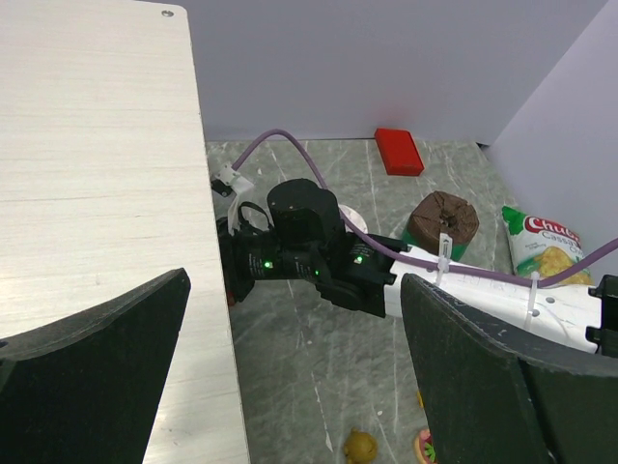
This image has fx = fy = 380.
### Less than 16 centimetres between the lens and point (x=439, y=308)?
Yes

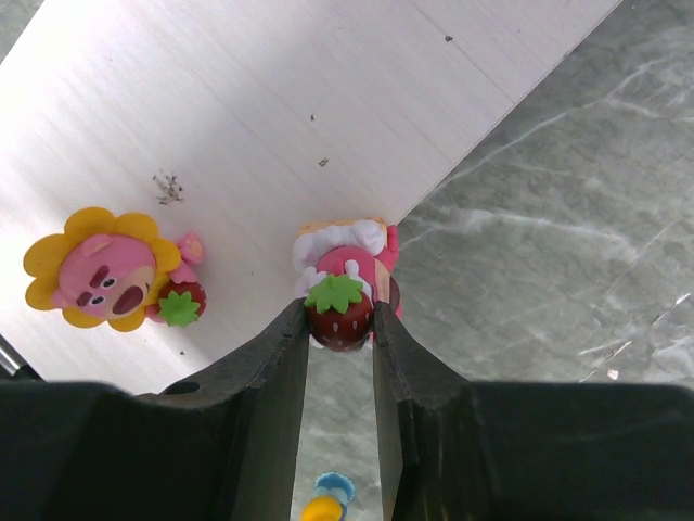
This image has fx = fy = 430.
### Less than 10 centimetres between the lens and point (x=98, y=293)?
No

